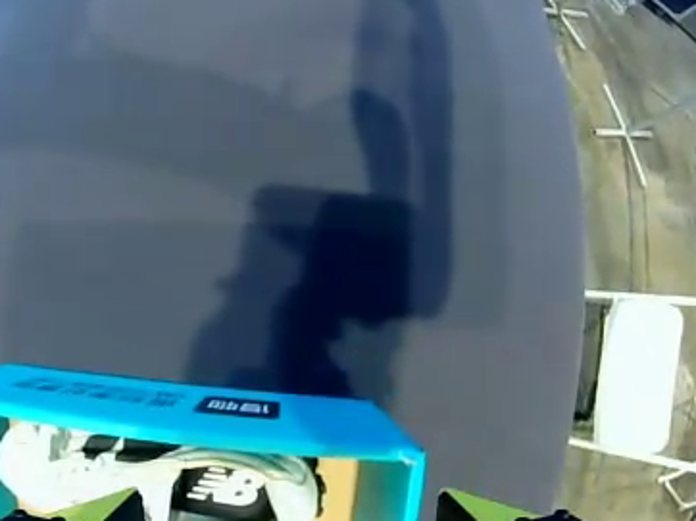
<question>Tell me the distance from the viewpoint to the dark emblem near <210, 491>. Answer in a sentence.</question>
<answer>Its depth is about 26.4 centimeters.</answer>
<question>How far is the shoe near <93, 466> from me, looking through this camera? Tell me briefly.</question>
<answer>Close to 22.0 centimeters.</answer>
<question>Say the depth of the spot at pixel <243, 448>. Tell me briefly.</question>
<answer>Roughly 19.1 centimeters from the viewpoint.</answer>
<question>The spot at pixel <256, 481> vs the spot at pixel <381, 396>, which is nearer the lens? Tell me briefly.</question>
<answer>The spot at pixel <256, 481>, it seems.</answer>
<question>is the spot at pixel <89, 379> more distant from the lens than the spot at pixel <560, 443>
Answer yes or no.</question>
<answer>No.</answer>
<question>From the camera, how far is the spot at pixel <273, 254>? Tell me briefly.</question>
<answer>34.6 centimeters or so.</answer>
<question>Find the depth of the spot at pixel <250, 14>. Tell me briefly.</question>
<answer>38.3 centimeters.</answer>
